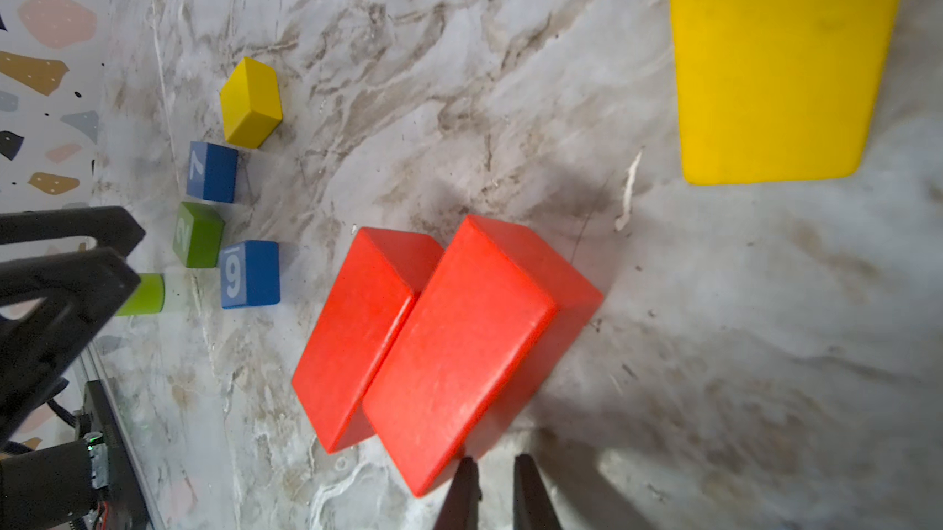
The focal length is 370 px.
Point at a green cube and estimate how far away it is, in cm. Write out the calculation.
Location: (200, 226)
Opposite edges: (175, 232), (221, 239)
Size in the image = √((221 - 175)² + (239 - 232)²) = 47 px
True size ≈ 2.8 cm
Distance = focal length · true size / size in the image = 370 · 2.8 / 47 = 22.0 cm
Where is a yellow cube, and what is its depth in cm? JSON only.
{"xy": [251, 106], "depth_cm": 17.8}
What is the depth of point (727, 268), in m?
0.08
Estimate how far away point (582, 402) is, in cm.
9.7
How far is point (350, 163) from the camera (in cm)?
15.6
